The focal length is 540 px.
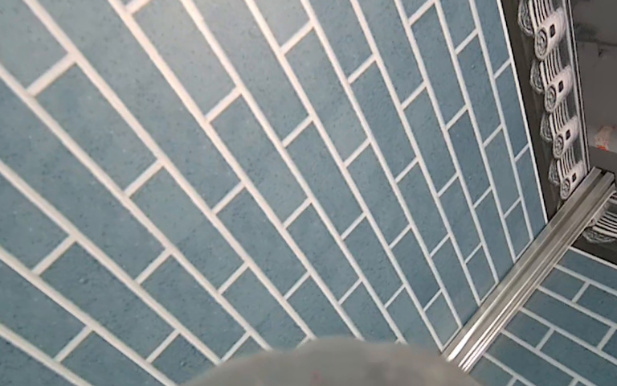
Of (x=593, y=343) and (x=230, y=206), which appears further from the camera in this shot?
(x=593, y=343)

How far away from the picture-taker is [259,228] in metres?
0.51

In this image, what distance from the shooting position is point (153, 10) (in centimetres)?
40.6

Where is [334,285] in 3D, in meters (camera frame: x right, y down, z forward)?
(0.030, 0.097, 0.592)

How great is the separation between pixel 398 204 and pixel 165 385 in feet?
0.99

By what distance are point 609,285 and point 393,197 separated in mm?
369

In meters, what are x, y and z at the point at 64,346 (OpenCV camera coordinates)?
(-0.192, 0.115, 0.440)

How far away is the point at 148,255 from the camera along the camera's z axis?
45.8 cm

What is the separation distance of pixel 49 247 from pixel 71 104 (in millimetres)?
101

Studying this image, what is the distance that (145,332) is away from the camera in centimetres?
47.7

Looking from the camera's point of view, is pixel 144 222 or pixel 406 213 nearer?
pixel 144 222

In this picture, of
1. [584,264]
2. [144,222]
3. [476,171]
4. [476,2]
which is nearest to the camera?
[144,222]

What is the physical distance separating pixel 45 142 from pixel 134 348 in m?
0.18

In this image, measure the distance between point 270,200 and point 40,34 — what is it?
0.735 feet

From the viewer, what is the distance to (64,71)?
0.39 meters

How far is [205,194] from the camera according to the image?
1.546ft

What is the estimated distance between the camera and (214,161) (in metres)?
0.47

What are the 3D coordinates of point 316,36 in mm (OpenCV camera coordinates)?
(8, -128, 486)

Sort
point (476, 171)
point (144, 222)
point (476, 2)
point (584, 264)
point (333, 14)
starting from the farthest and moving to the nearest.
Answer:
point (584, 264), point (476, 171), point (476, 2), point (333, 14), point (144, 222)

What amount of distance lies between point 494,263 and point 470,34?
323 mm

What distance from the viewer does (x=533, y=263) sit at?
78.6 centimetres

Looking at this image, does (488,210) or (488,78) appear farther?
(488,210)

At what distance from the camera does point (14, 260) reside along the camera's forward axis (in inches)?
15.82
